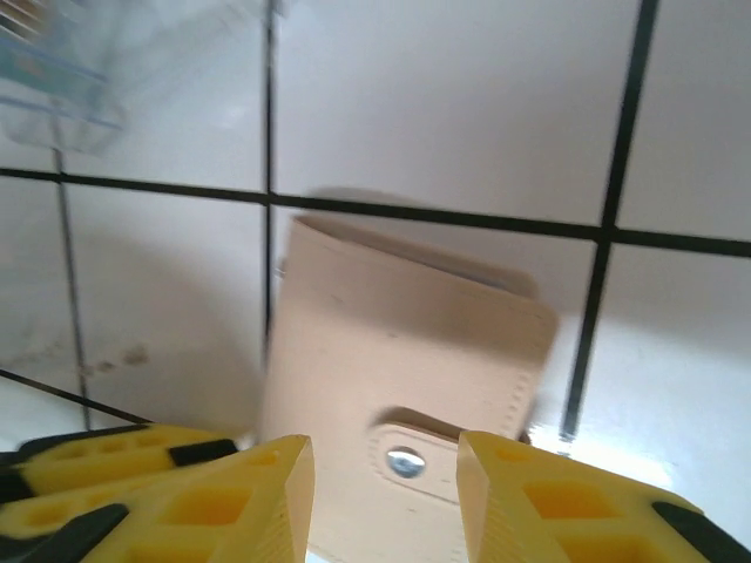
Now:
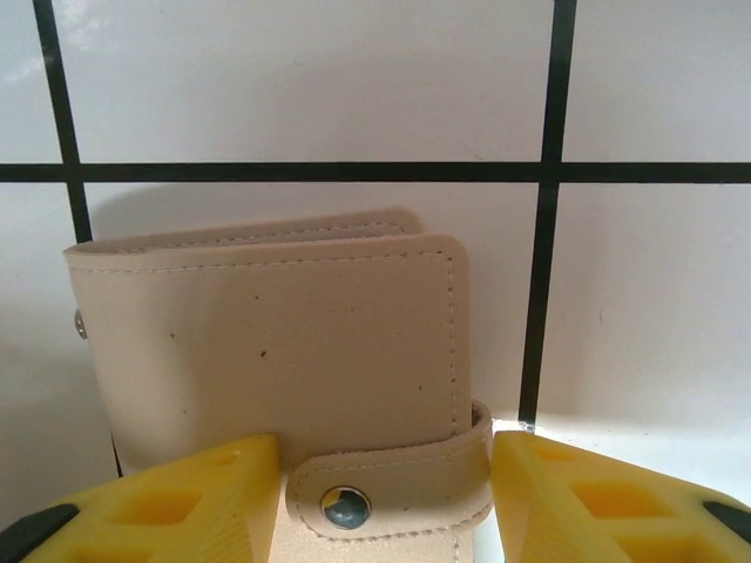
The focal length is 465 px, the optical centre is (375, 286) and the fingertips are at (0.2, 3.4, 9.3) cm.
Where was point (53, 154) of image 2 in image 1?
[256, 183]
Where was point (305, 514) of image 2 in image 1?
[375, 454]
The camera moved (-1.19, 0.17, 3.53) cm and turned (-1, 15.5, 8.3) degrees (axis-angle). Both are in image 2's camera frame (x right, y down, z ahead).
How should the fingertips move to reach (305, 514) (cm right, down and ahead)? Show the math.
Match in image 1: (375, 454)
Lens distortion: small
With the camera's turn undone = (375, 454) rotated by (1, -15.5, -8.3) degrees = (272, 457)
Parallax in y = 457 - 514 = -57 px
Pixels from centre = 457 - 286 = 171 px
Depth = (focal length * move down - pixels from centre * move ahead) / parallax = (465 * 0.17 - 171 * 3.53) / (-57) = (79.05 - 603.63) / (-57) = -524.58 / (-57) = 9.2 cm
Right of the camera = (x - centre x) * depth / focal length = (305 - 375) * 9.2 / 465 = -1.4 cm
Down from the camera = (y - centre y) * depth / focal length = (514 - 286) * 9.2 / 465 = 4.5 cm
Offset = (right, down, depth) - fingertips = (-1.4, 4.5, 9.2) - (0.2, 3.4, 9.3) = (-1.6, 1.1, -0.1) cm
Is that point where the fingertips would close? yes
